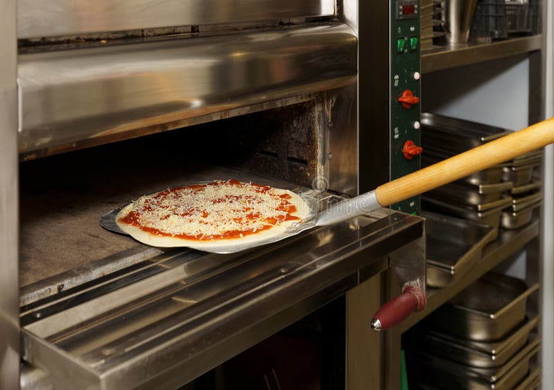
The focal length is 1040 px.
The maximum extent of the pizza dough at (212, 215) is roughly 0.33 m.
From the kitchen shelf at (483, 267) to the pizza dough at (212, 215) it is 0.81 m.
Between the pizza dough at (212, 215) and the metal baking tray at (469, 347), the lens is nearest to the pizza dough.
